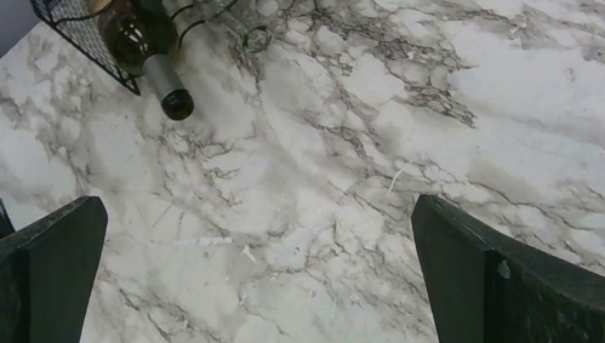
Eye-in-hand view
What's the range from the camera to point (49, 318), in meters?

around 0.112 m

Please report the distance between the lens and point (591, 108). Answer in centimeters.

around 39.6 cm

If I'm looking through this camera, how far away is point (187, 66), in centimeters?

around 55.8 cm

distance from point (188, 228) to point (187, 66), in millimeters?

around 186 mm

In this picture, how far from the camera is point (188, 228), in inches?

around 18.7 in

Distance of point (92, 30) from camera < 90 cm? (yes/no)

yes

